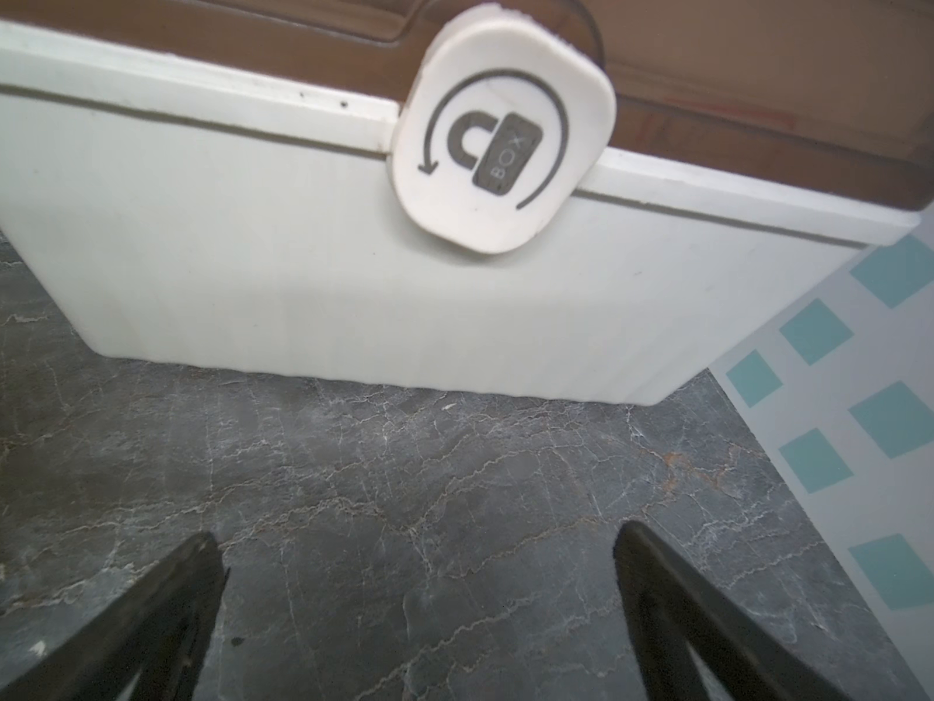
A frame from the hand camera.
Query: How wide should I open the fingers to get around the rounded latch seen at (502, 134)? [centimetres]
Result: 5.2 centimetres
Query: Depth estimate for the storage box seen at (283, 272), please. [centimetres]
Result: 14.6 centimetres
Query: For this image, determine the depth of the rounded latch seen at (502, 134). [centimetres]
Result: 10.3 centimetres
